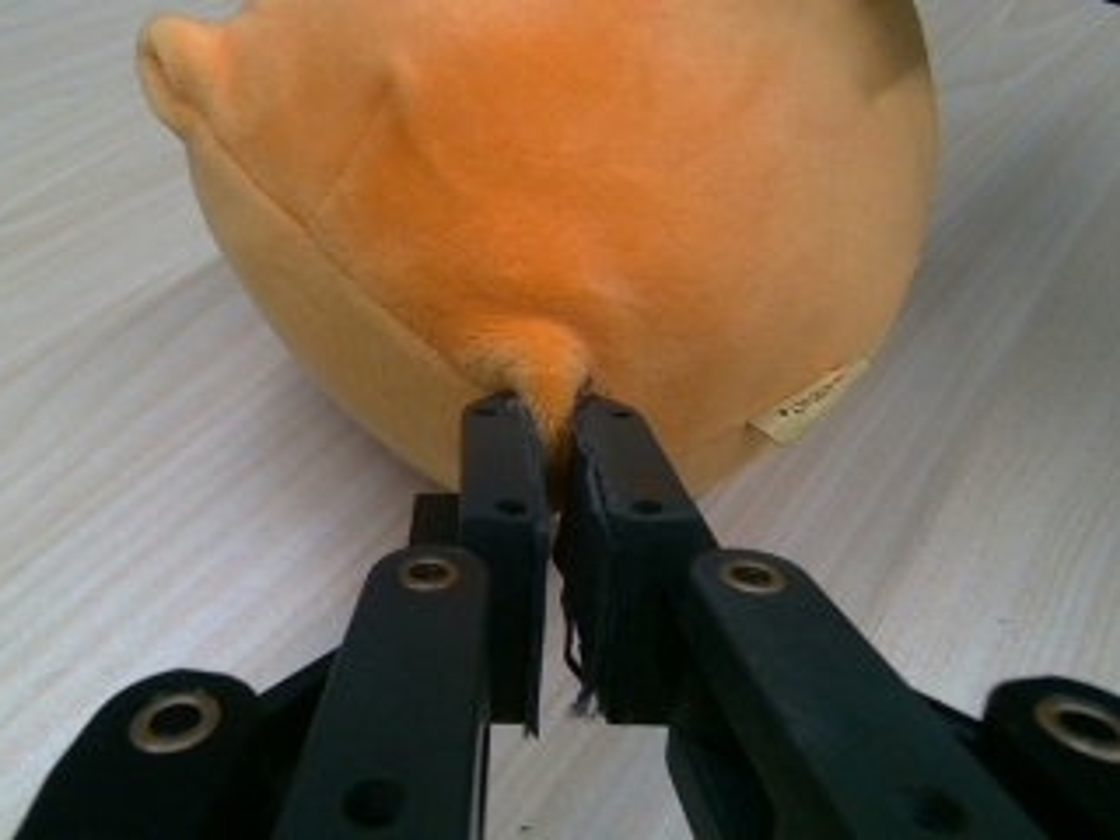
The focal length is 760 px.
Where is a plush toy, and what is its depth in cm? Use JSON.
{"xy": [554, 201], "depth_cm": 11.7}
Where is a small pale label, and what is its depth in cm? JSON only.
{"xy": [803, 411], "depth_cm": 12.8}
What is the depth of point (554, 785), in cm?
13.6
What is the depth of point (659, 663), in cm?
7.8
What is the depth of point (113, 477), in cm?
17.2
